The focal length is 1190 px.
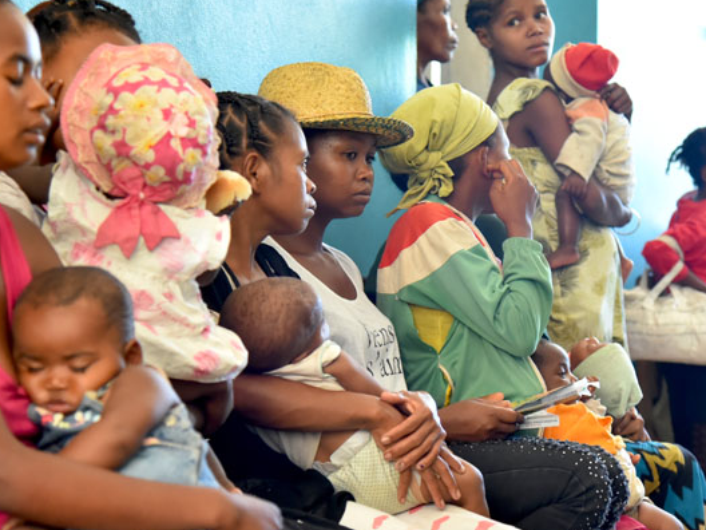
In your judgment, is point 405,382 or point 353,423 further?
point 405,382

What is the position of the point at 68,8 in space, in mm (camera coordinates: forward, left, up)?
(2255, 535, 482)

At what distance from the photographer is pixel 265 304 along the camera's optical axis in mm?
2346

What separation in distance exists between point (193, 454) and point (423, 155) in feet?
6.16

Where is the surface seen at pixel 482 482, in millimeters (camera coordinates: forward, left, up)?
(2593, -281, -474)

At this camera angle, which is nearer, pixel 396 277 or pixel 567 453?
pixel 567 453

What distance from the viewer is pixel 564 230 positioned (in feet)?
14.4

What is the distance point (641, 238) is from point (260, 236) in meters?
4.27

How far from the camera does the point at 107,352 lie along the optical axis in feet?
5.78

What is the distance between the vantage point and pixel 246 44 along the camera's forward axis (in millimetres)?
3240

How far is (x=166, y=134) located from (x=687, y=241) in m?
3.39

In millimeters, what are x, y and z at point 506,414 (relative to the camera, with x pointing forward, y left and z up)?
(2875, -370, -360)

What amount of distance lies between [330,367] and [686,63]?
5.57 meters

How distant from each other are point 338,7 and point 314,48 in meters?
0.23

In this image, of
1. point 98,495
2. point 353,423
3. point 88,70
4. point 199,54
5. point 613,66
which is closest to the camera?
point 98,495

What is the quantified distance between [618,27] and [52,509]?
17.0ft

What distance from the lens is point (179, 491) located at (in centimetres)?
167

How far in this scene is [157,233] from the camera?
202 cm

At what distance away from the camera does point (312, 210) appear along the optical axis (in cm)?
271

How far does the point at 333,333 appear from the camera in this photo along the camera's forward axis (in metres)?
2.79

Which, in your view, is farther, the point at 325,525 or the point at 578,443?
the point at 578,443

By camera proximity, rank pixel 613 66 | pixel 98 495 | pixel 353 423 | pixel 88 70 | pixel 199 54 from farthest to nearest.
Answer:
1. pixel 613 66
2. pixel 199 54
3. pixel 353 423
4. pixel 88 70
5. pixel 98 495

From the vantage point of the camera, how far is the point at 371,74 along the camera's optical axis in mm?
4002
